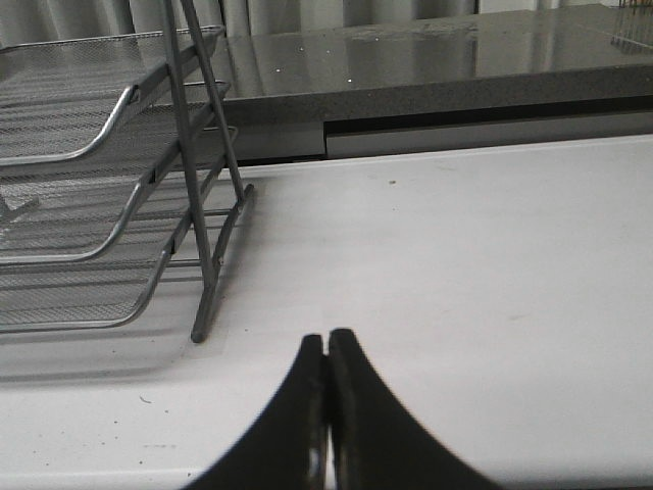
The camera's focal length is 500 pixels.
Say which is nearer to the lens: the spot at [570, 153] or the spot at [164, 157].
the spot at [164, 157]
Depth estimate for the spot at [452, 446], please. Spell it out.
twelve inches
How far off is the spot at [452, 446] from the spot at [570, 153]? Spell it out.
nineteen inches
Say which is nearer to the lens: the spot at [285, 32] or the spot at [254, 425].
the spot at [254, 425]
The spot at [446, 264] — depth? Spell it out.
eighteen inches
